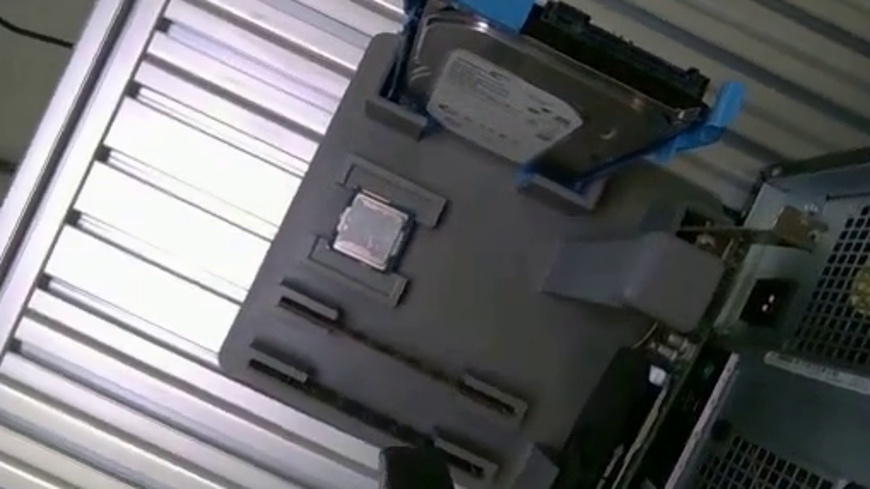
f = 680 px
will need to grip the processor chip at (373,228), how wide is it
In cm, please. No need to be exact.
Around 4 cm.

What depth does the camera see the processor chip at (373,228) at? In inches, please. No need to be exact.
Around 14 in.

